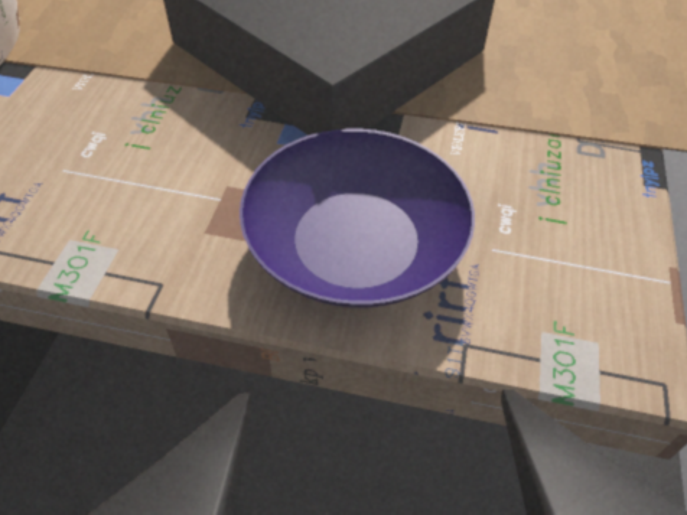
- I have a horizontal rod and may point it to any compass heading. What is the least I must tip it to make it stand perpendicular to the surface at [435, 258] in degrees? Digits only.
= 54
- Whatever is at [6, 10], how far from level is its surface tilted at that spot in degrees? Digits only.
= 81
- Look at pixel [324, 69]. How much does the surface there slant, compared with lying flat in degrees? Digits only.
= 2
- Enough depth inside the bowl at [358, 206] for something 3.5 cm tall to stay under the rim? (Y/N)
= N.
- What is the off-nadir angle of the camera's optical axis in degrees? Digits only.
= 38
